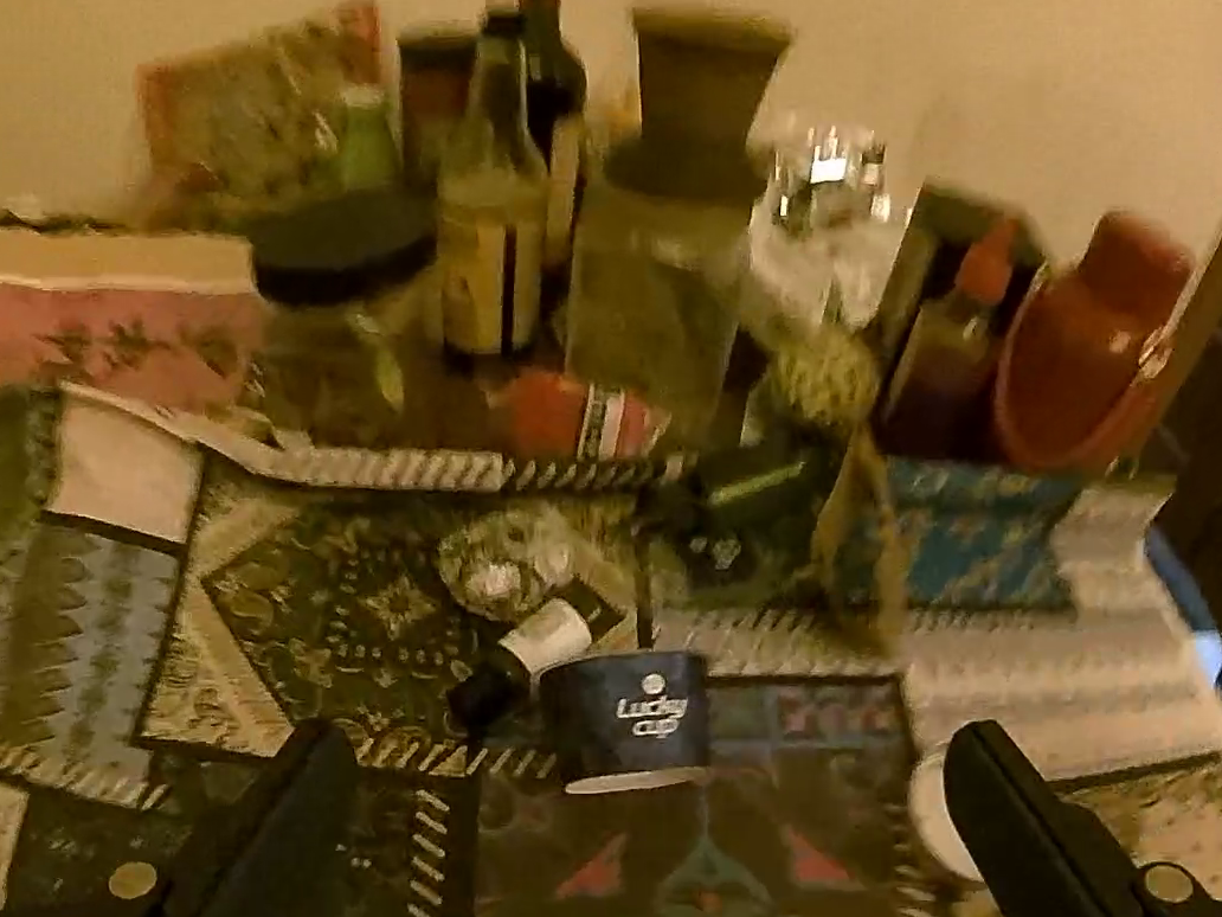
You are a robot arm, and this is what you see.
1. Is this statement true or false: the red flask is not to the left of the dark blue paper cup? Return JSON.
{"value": "true"}
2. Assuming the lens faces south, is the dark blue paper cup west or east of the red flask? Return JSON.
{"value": "east"}
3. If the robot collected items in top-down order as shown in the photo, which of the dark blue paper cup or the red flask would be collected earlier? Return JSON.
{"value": "the red flask"}
